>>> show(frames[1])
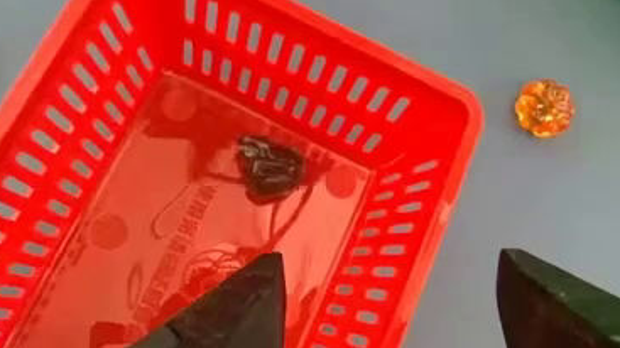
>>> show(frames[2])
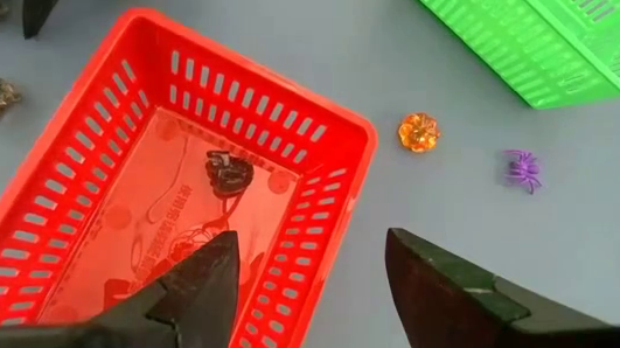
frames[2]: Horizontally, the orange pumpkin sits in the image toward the right.
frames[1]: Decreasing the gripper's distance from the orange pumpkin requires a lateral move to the right.
